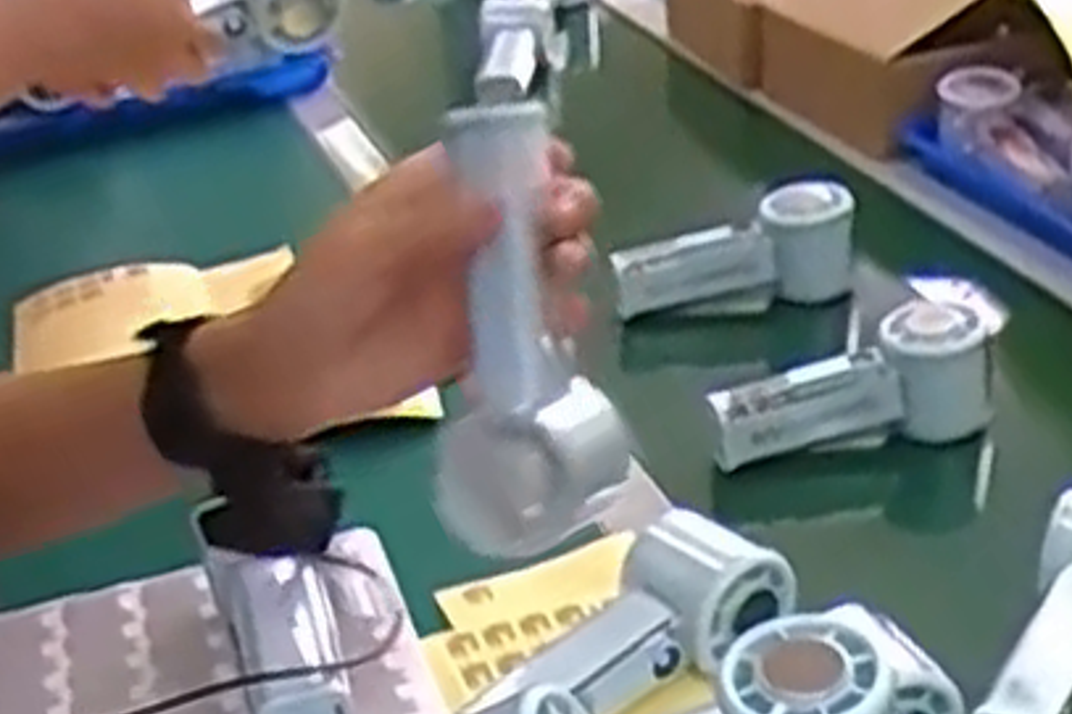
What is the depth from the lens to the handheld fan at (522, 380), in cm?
58.6
